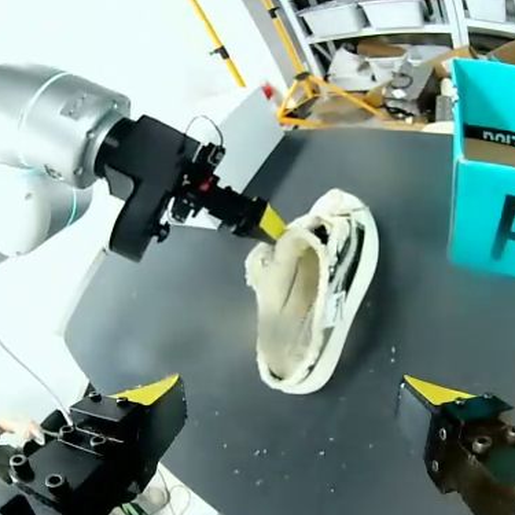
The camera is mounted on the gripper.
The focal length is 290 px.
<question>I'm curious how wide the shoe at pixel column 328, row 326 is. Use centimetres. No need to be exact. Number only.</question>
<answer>13</answer>
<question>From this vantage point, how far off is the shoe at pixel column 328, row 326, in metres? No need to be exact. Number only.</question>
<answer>0.29</answer>
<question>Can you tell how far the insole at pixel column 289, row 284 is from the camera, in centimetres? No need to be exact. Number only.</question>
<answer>32</answer>
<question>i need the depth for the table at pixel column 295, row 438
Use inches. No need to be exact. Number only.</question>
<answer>11</answer>
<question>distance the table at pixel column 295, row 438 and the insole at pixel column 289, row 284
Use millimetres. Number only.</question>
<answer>171</answer>
